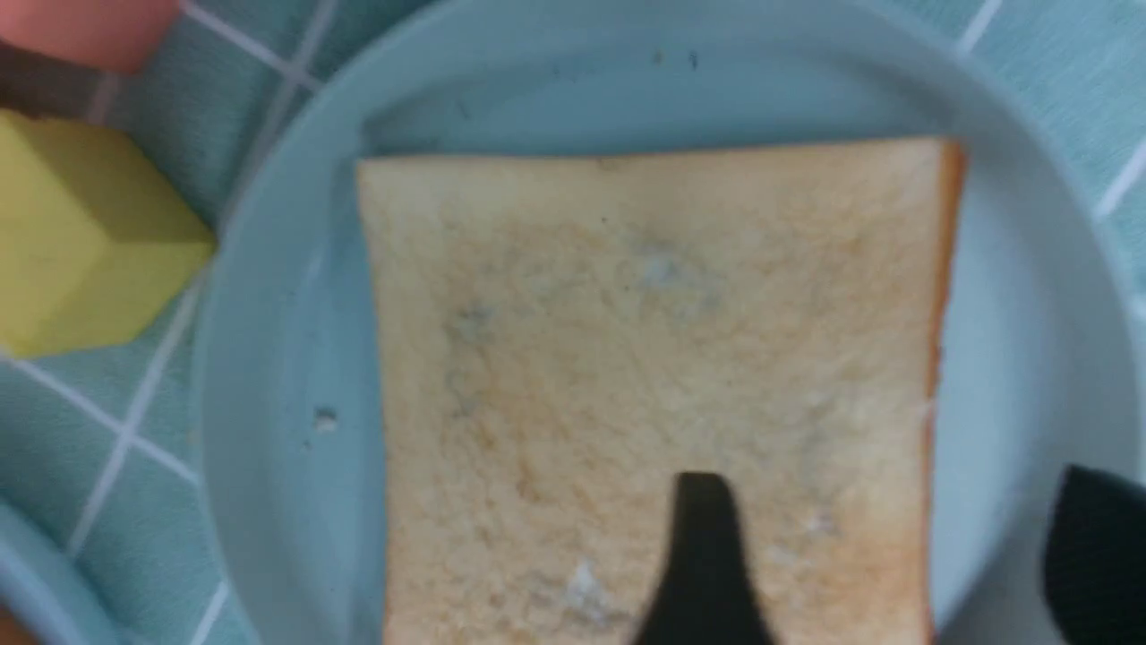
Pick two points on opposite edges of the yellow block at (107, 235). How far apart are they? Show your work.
Actual size ≈ 4.9 cm
Opposite edges: (107, 129), (107, 345)
Size in pixels = 345 - 129 = 216 px
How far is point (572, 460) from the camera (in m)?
0.165
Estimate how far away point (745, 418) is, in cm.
15.8
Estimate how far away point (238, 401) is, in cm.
18.5
